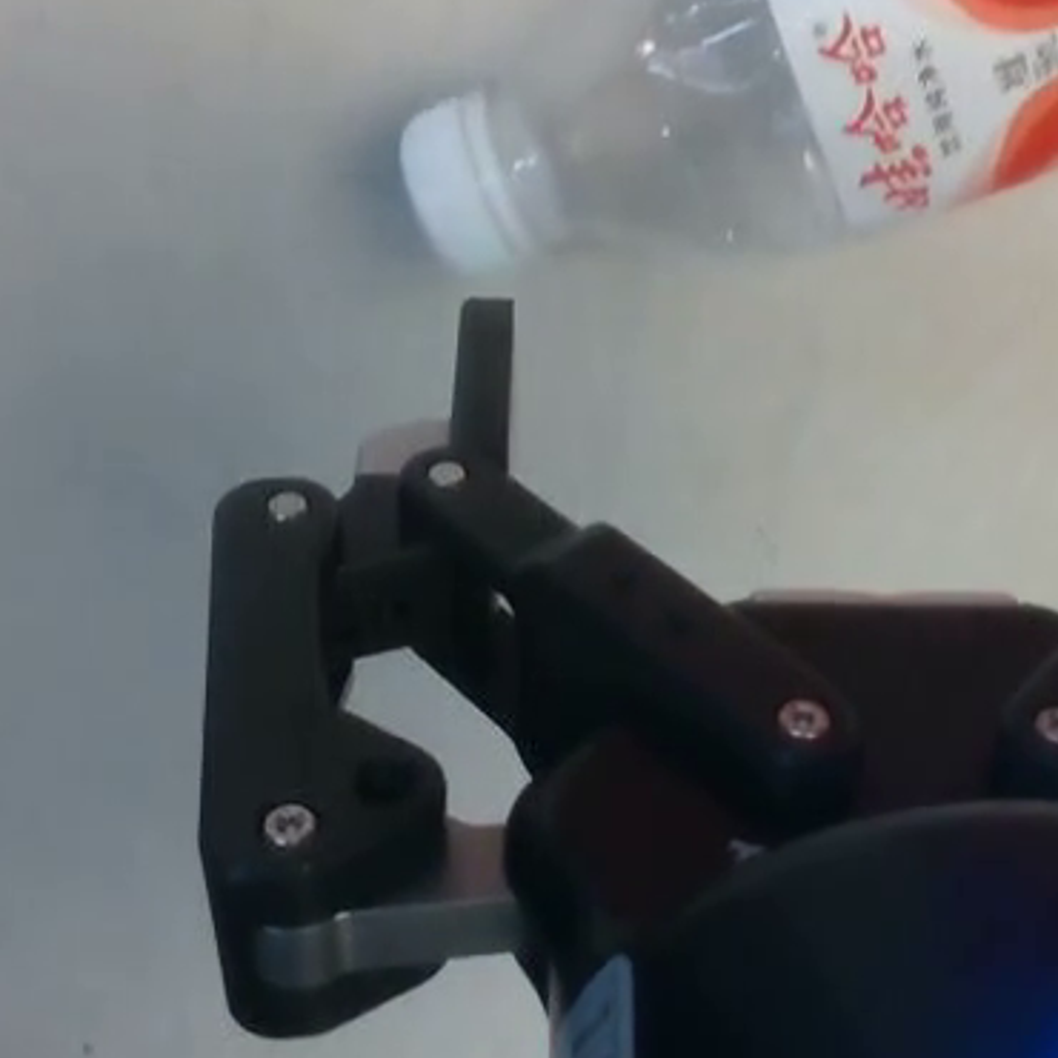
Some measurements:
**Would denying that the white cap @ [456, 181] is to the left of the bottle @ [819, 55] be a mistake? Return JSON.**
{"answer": "yes"}

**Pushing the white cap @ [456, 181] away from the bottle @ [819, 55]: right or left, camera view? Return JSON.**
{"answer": "left"}

